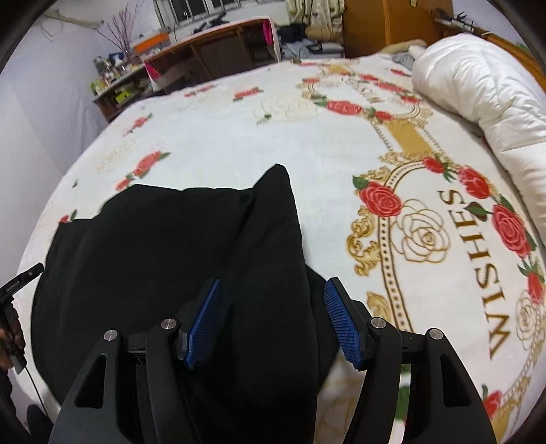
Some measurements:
I'd like the distance from the camera to pixel [260, 123]. No need to be exact.

44 cm

how far apart pixel [110, 229] and the blanket at [324, 143]
No need to be exact.

36 cm

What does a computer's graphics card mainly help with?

Drawing images on the screen

Find which of pixel [319, 91] and the blanket at [324, 143] lies farther from the camera.

Pixel [319, 91]

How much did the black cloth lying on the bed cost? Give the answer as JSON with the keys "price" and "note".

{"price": null, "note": "The photo can't show what the black cloth cost, so I can't tell."}

Distance from camera: which is greater, pixel [258, 92] or pixel [110, 229]?

Pixel [258, 92]

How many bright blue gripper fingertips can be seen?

There are two bright blue gripper fingertips.

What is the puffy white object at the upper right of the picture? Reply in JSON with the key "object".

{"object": "pillow"}

